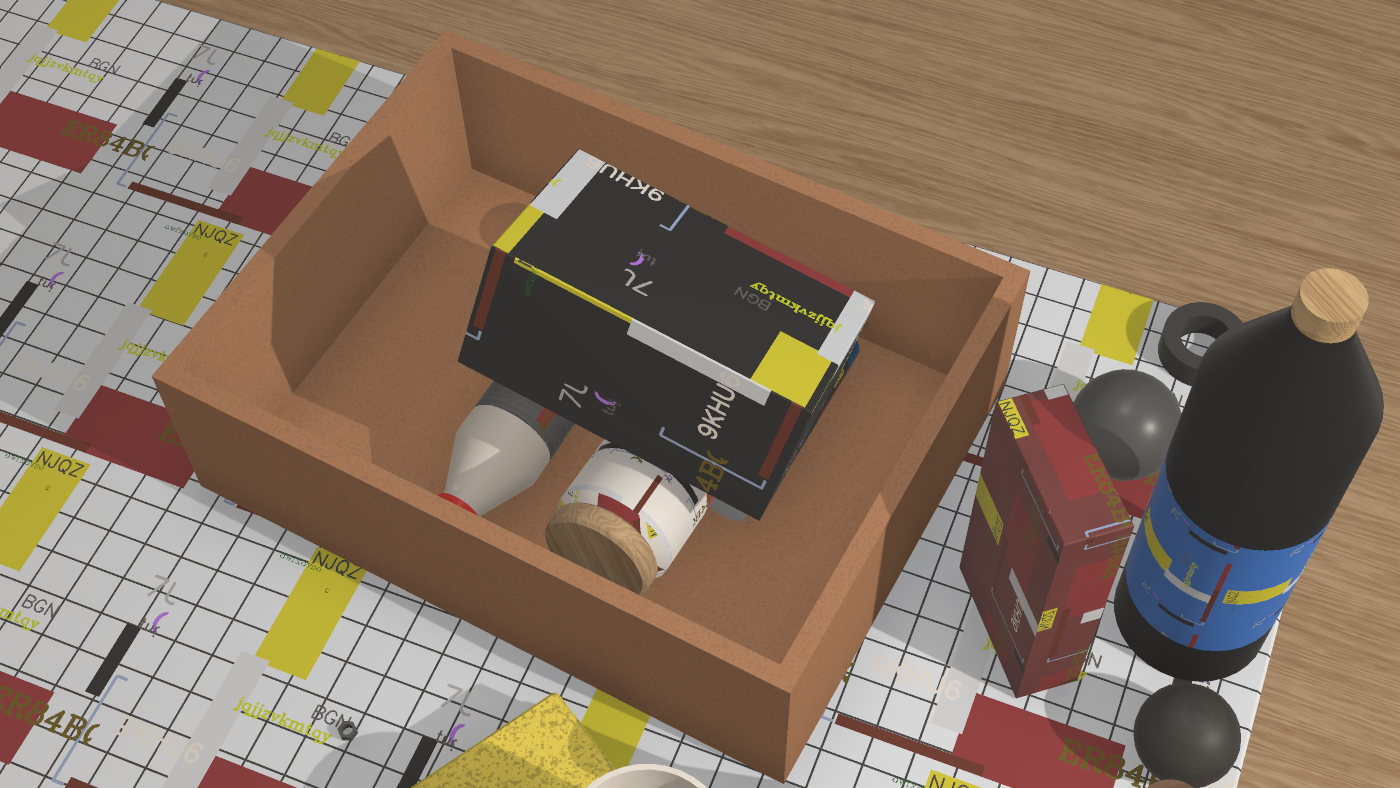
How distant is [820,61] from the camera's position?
96.98 inches

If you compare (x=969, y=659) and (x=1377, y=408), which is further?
(x=969, y=659)

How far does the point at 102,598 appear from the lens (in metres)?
1.12

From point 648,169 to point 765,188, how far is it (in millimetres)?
87

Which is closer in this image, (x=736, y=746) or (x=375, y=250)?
(x=736, y=746)

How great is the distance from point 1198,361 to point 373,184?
522 millimetres

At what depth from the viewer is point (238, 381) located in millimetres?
1124

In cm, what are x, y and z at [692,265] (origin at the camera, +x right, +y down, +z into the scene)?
(-0.4, -6.8, 101.2)

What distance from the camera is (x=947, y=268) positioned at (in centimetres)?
111.0

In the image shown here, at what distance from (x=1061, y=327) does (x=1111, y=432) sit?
5.05 inches

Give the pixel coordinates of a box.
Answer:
[1042,539]

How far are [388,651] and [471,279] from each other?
0.27 m

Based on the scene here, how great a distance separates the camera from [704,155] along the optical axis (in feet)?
3.76

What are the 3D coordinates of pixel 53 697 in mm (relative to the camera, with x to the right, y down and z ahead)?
(-368, 173, 1082)

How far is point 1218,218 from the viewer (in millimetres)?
2315

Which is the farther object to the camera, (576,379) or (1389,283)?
(1389,283)

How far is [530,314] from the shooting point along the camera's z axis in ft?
3.26

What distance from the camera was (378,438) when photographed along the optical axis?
117.2 cm
